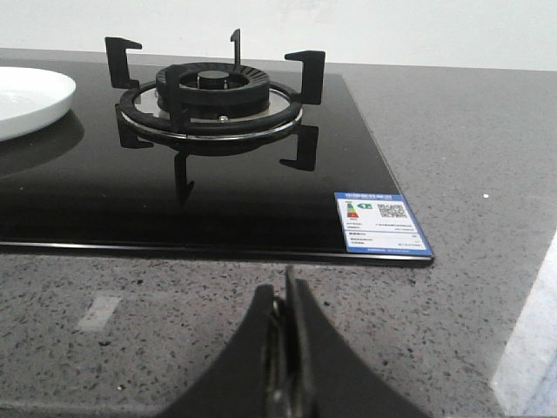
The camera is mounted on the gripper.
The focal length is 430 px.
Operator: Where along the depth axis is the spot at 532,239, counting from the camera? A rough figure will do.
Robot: 26 centimetres
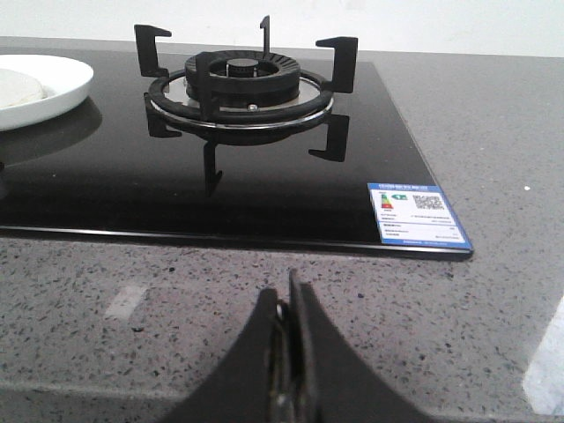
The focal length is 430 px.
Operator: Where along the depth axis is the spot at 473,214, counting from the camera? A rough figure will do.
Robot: 27 centimetres
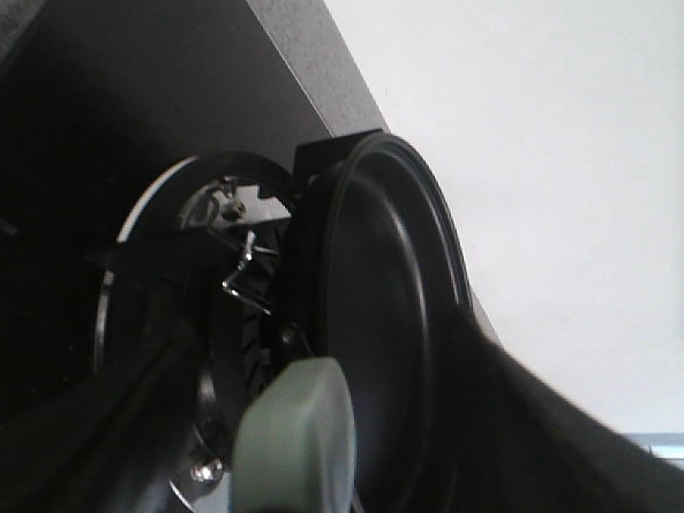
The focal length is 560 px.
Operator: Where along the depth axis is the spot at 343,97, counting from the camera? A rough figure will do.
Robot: 42 centimetres
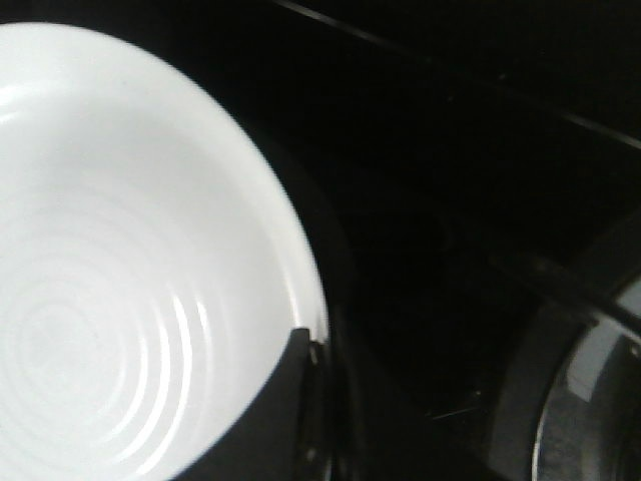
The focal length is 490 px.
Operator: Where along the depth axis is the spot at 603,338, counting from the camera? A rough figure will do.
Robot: 13 centimetres
